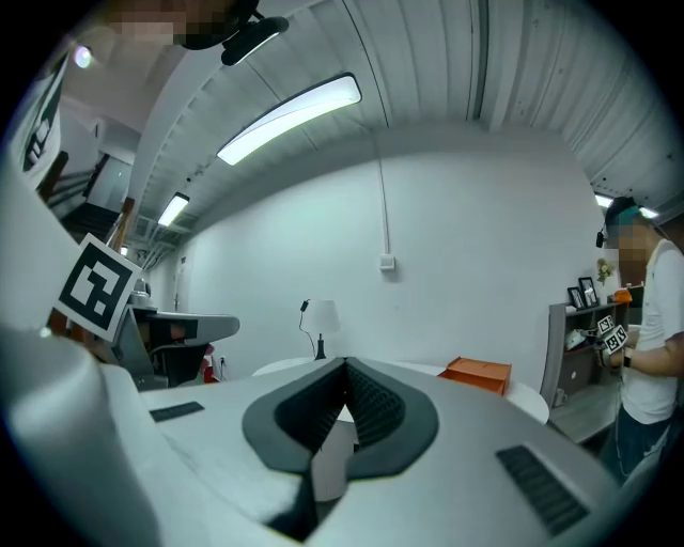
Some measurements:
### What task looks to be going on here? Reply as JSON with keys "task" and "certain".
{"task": "unclear; the gripper is facing a white table and isn't clearly holding anything", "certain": false}

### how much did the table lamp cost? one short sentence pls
I can't tell the lamp's price from a photo.

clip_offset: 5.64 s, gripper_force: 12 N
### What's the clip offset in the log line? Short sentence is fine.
The clip offset is 5.64 s.

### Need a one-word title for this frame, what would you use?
Workspace

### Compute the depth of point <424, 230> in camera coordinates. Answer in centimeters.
90.4 centimetres.

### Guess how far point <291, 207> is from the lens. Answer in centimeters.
135.1 centimetres.

